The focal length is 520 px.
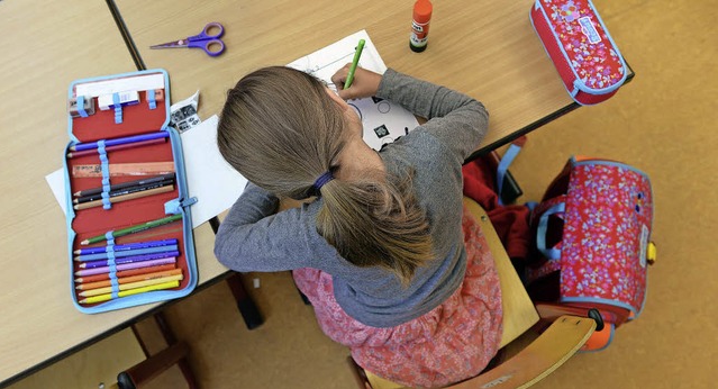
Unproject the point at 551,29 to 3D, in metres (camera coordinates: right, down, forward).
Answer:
(0.40, -0.34, 1.09)

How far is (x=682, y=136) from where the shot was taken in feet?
6.13

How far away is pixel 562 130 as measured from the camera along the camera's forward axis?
6.19 feet

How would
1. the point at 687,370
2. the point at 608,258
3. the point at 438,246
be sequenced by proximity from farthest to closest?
1. the point at 687,370
2. the point at 608,258
3. the point at 438,246

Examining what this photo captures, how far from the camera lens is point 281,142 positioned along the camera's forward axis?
767 mm

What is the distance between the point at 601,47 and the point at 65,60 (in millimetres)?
1141

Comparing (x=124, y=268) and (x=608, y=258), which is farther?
(x=608, y=258)

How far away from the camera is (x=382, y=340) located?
1156 millimetres

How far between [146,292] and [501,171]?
3.80ft

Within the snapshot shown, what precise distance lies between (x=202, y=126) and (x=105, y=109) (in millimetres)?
210

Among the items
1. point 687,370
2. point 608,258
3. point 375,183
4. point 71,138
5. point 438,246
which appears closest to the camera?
point 375,183

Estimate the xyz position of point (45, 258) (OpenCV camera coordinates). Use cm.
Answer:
(-63, 13, 105)

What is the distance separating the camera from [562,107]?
43.4 inches

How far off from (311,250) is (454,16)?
0.64 metres

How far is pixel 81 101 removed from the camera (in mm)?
1086

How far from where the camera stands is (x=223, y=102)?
113 cm

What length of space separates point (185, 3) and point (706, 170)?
69.7 inches

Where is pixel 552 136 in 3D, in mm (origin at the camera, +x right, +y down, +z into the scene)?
(695, -208, 1885)

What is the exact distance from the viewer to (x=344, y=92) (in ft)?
3.52

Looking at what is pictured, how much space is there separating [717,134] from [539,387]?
1101 mm

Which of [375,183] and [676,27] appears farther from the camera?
[676,27]

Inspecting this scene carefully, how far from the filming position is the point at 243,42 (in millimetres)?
1158

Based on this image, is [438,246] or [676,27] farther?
[676,27]
